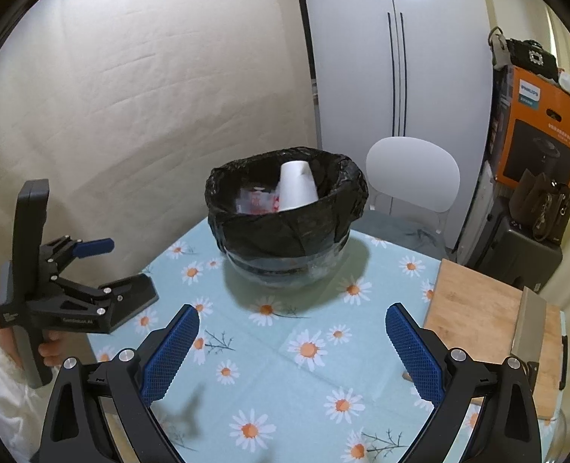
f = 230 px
Find the depth of the white chair @ (413, 179).
A) 81.6 cm B) 38.6 cm
Answer: A)
Is the surface at (413, 315) at a shallower depth than the surface at (384, 416)?
A) Yes B) No
Answer: B)
Please tell me whether the surface at (398, 63) or the surface at (164, 211) is farther from the camera.
A) the surface at (398, 63) B) the surface at (164, 211)
Answer: A)
Please compare the surface at (191, 400) and the surface at (205, 82) and say which is nearer to the camera.
A) the surface at (191, 400) B) the surface at (205, 82)
Answer: A)
Where along the depth axis is the surface at (407, 200), counting from the camera?
A) 62.8 cm B) 44.4 cm C) 88.8 cm D) 125.6 cm
Answer: C)
